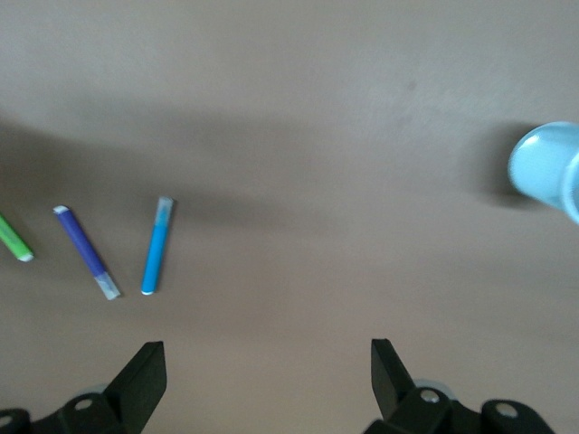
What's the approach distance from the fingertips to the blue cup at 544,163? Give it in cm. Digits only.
16.1
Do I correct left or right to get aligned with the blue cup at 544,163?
right
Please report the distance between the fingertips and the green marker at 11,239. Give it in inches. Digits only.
17.4
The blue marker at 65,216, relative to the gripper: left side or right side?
left
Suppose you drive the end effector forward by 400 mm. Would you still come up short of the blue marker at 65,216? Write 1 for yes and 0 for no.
0
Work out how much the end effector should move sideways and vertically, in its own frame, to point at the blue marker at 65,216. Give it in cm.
26.5 to the left and 3.1 up
